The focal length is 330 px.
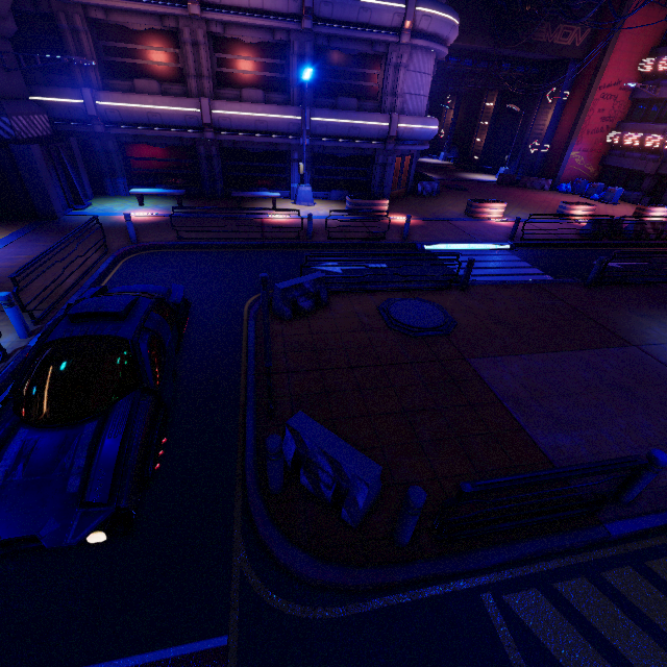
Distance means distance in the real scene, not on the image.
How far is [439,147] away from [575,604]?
173 ft

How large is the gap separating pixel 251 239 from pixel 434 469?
11.5 meters

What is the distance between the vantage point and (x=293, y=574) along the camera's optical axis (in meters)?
4.18

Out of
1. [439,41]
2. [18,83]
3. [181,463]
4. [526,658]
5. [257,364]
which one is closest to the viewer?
[526,658]

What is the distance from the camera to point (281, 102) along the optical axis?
694 inches

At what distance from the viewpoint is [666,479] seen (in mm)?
5477

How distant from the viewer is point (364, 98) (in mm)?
18422

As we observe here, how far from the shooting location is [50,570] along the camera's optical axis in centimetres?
405

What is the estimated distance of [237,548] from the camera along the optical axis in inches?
173

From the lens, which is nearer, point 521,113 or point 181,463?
point 181,463

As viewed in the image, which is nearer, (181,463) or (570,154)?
(181,463)

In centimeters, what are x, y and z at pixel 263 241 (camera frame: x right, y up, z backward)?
(-290, 380, -1373)

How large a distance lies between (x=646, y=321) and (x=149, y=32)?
75.8 ft

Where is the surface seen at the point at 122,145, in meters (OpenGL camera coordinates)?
(-11.02, 9.83, -17.42)

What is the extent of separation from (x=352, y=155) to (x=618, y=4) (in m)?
23.2

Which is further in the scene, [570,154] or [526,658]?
[570,154]

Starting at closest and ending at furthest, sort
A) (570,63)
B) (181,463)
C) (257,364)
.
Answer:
(181,463), (257,364), (570,63)

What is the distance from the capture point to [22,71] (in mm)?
15023

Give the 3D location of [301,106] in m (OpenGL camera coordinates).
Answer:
(-1.62, 11.58, -17.03)

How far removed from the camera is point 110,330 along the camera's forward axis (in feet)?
17.5

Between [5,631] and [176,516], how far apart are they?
1826 millimetres

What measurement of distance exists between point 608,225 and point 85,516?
23492 millimetres

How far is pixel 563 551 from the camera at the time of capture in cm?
462
